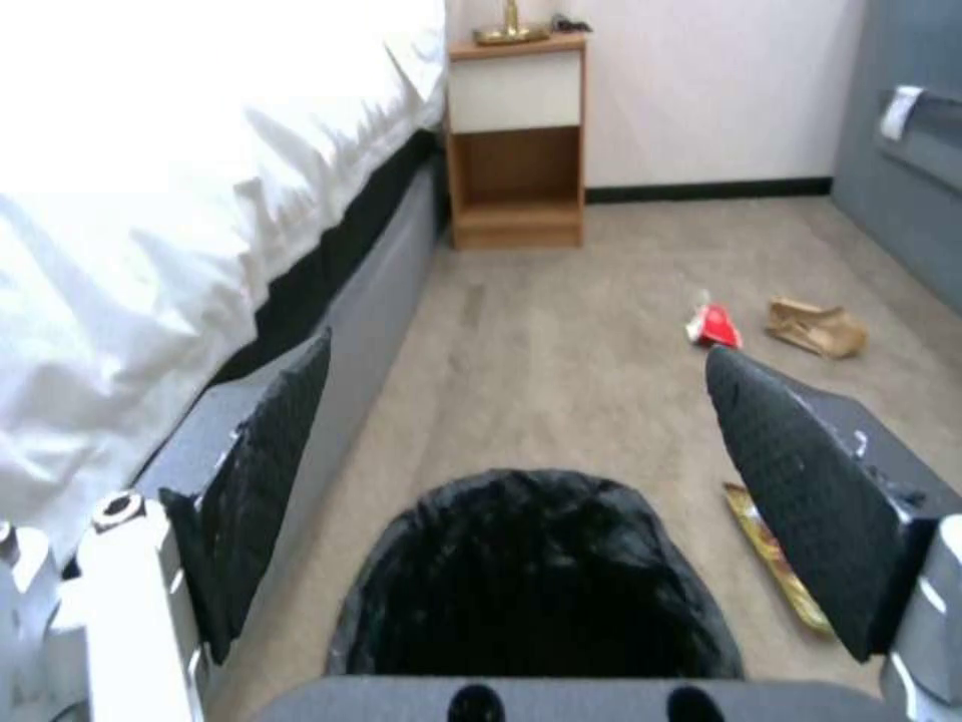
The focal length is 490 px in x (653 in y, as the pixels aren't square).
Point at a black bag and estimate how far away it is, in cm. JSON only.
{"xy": [516, 573], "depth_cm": 42.5}
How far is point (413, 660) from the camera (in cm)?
39.1
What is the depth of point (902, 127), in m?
1.190
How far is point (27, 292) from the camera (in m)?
0.310
